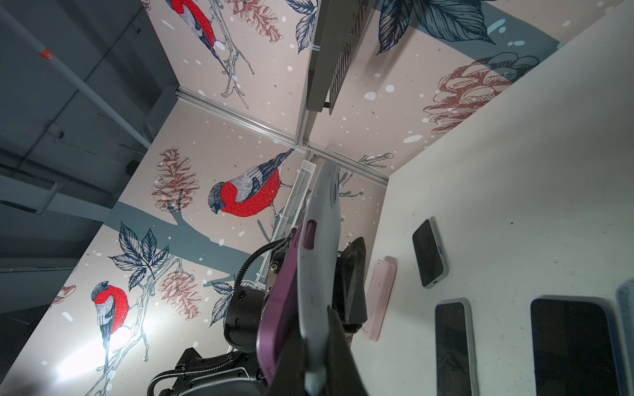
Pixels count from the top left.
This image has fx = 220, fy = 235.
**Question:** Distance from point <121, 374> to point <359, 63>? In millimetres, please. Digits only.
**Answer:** 1094

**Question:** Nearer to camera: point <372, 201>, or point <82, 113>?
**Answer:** point <372, 201>

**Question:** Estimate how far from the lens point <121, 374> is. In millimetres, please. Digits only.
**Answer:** 681

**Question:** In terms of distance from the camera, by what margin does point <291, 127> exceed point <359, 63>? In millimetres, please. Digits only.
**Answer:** 330

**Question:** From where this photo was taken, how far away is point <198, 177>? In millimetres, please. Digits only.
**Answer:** 870

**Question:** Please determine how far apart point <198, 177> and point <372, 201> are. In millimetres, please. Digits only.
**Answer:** 718

